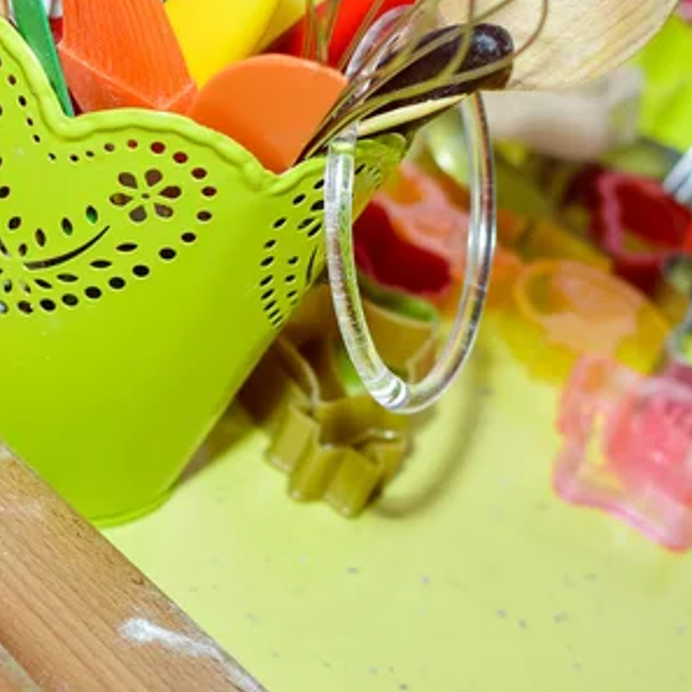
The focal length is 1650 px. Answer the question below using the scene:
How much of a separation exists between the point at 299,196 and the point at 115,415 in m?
0.09

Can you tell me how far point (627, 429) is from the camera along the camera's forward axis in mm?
618

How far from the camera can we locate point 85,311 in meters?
0.44

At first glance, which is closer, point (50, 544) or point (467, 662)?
point (50, 544)

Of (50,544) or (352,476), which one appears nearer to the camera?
(50,544)

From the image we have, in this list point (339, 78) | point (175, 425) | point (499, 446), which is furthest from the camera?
point (499, 446)

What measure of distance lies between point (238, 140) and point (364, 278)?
16 cm

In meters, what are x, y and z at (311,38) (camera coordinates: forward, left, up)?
(0.45, 0.01, 0.08)

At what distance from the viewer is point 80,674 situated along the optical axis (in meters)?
0.40

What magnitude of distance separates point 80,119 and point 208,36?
5cm

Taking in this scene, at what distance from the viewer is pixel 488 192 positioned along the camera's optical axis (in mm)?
468

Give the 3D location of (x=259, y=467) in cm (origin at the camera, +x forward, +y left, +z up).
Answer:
(55, 3, -4)

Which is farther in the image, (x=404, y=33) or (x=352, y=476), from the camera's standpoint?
(x=352, y=476)

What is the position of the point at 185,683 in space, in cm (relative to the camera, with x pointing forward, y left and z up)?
(40, 4, -8)

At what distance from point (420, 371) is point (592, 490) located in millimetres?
81

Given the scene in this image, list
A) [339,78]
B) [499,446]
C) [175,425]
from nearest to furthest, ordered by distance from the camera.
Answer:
[339,78]
[175,425]
[499,446]

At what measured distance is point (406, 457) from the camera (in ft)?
1.90

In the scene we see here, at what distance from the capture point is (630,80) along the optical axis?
0.71 meters

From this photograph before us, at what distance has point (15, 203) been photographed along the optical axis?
431 millimetres

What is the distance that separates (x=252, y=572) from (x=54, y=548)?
11cm

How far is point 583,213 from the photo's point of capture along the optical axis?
703 mm

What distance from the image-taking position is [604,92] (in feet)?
2.26

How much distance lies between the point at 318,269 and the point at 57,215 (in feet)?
0.25
